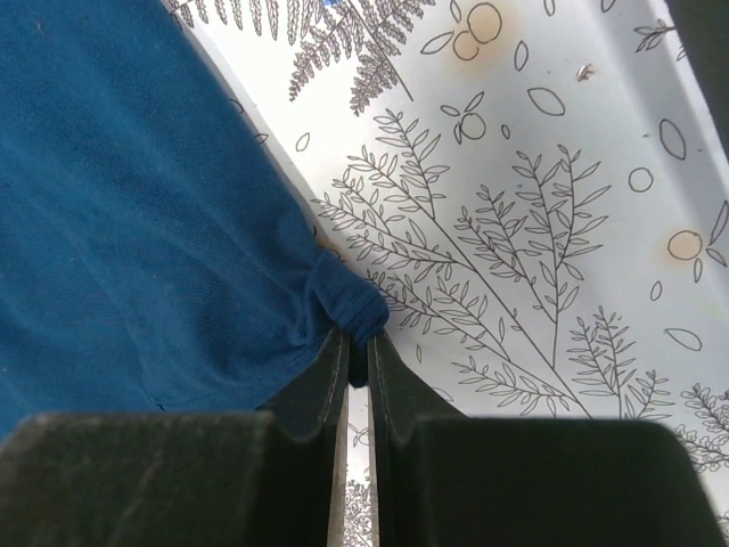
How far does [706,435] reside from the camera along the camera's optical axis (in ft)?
0.461

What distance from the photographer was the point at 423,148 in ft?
0.408

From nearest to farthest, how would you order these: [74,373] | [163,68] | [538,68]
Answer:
[538,68] → [163,68] → [74,373]

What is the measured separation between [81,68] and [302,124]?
2.84 inches

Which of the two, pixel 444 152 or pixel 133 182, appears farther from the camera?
pixel 133 182

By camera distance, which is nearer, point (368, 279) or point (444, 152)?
point (444, 152)

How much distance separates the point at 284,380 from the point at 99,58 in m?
0.119

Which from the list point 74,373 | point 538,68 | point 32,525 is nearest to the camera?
point 32,525

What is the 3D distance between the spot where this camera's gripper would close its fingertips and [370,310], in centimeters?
1.3

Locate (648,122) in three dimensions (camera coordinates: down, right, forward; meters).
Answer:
(-0.038, 0.070, 0.109)

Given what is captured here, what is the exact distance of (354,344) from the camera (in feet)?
0.456

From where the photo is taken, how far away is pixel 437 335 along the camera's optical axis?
14.9cm

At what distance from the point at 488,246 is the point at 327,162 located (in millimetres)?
54

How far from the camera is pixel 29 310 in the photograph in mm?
187

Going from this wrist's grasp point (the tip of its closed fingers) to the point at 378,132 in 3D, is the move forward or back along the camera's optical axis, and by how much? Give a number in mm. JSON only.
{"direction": "back", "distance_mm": 24}

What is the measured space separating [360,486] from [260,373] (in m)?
0.069

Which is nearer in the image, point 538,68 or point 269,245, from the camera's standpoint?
point 538,68

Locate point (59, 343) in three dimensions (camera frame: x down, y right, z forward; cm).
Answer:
(2.8, -13.2, 19.2)

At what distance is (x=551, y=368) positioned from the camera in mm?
144

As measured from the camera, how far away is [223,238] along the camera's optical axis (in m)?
0.147

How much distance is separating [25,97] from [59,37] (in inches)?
0.98

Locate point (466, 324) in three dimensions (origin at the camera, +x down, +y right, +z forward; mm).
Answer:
(15, 33, 144)

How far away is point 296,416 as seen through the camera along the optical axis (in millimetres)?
76

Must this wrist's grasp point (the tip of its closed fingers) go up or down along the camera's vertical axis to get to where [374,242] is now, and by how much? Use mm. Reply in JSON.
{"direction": "up", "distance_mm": 30}

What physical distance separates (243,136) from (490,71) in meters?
0.072

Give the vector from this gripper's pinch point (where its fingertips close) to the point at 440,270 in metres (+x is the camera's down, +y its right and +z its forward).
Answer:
(-0.022, 0.025, -0.011)

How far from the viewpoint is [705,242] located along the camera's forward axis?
0.384 ft
